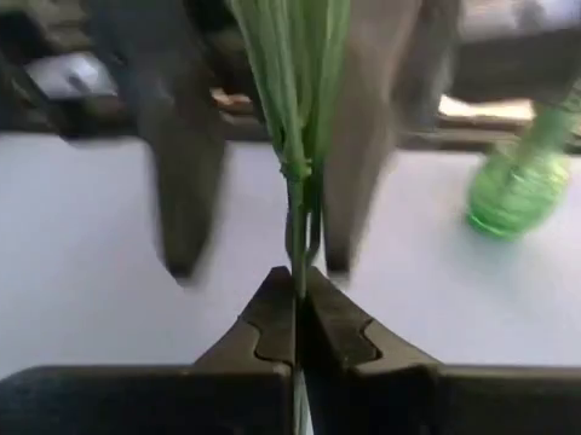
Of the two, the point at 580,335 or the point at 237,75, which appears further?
the point at 580,335

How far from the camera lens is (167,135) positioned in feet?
0.303

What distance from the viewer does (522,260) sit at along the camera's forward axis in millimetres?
368

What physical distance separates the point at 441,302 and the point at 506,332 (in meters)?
0.049

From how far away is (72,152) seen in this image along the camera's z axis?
16.19 inches

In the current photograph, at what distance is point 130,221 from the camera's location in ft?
1.127

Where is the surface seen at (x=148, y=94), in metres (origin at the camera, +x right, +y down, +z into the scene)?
(-0.037, -0.032, 0.099)

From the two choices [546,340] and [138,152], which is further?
[138,152]

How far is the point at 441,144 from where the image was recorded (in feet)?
1.648

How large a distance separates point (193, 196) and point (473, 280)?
31.3cm

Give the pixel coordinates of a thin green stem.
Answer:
[295, 230]

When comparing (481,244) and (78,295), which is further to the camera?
(481,244)

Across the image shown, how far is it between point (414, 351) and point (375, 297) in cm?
25.9

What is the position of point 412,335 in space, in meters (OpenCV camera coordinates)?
(0.089, 0.087, 0.294)

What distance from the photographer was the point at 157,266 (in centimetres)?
31.0

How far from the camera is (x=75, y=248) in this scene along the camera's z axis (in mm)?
313

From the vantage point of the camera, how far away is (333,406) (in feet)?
0.222

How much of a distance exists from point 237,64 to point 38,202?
0.315 metres
